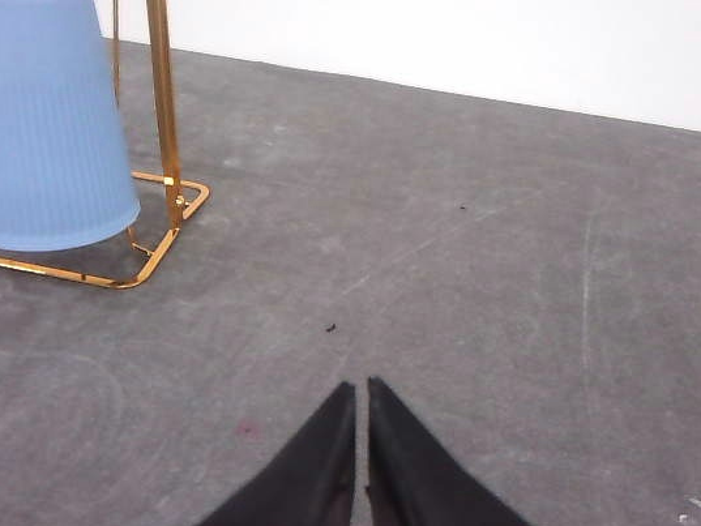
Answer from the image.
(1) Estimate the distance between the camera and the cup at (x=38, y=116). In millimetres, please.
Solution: 250 millimetres
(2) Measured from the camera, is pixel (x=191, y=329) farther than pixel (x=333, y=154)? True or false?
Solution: false
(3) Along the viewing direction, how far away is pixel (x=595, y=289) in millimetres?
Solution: 374 millimetres
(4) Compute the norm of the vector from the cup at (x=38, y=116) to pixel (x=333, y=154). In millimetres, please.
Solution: 280 millimetres
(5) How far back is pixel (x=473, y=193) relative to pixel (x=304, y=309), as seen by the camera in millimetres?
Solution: 145 millimetres
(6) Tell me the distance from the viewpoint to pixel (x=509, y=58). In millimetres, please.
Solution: 646 millimetres
